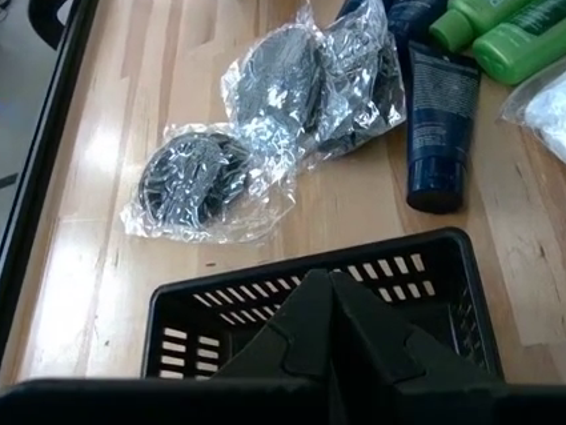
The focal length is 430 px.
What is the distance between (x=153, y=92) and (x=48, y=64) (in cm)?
277.7

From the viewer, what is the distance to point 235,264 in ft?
0.894

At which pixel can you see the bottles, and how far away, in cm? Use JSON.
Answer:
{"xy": [526, 19], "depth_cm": 22.4}

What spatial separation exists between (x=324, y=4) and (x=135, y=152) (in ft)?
0.652

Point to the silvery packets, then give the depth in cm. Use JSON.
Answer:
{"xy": [259, 139], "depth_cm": 29.7}

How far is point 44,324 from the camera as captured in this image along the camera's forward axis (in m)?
0.333

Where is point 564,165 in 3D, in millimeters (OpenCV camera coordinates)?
(136, -23, 206)

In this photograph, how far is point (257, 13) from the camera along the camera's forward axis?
38.2cm

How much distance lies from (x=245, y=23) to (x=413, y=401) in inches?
15.20

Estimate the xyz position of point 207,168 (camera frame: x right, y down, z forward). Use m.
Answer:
(-0.052, -0.030, 0.297)

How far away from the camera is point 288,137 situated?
0.920 ft

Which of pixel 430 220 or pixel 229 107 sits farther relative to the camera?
pixel 229 107

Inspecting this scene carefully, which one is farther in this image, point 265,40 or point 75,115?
point 75,115

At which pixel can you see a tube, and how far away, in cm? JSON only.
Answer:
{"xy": [438, 127], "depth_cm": 21.6}

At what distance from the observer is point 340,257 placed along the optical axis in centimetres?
18.2

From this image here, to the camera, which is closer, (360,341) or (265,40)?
(360,341)

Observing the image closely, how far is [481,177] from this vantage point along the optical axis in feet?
0.731

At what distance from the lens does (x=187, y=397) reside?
34 mm

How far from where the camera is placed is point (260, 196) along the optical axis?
285 mm

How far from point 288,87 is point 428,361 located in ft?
0.815
